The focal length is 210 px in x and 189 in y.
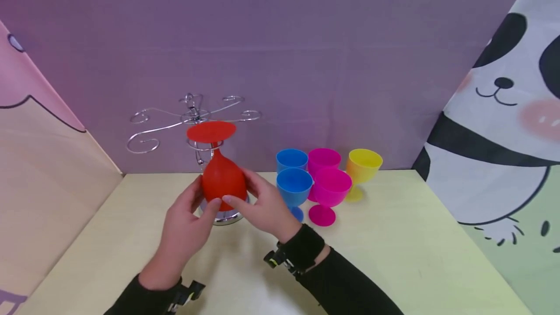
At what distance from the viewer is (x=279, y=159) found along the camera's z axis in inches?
20.70

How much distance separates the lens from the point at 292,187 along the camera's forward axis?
46.0 cm

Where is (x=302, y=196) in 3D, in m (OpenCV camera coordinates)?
(0.052, 0.094, 0.470)

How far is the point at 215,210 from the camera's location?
357 millimetres

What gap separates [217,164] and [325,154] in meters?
0.286

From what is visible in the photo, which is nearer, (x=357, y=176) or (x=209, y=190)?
(x=209, y=190)

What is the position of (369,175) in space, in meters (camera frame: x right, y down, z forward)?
(0.239, 0.050, 0.553)

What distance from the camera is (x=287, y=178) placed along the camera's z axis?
478mm

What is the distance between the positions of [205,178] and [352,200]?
444mm

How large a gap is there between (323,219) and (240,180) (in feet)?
1.012

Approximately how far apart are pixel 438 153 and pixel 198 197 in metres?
0.710

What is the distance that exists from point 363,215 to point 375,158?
181 mm

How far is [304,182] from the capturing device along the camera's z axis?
0.470m

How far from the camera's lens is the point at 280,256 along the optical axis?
356 mm

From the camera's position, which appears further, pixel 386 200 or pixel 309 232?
pixel 386 200

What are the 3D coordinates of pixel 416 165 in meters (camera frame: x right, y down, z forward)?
(0.477, 0.028, 0.723)

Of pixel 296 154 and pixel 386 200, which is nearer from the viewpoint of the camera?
pixel 296 154

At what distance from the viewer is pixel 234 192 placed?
380 mm

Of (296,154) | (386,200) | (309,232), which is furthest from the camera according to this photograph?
(386,200)

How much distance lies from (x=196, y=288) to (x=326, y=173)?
0.352m

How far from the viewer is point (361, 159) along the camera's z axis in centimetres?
54.0

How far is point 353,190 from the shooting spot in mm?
663

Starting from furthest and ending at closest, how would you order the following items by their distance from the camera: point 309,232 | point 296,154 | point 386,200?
point 386,200, point 296,154, point 309,232
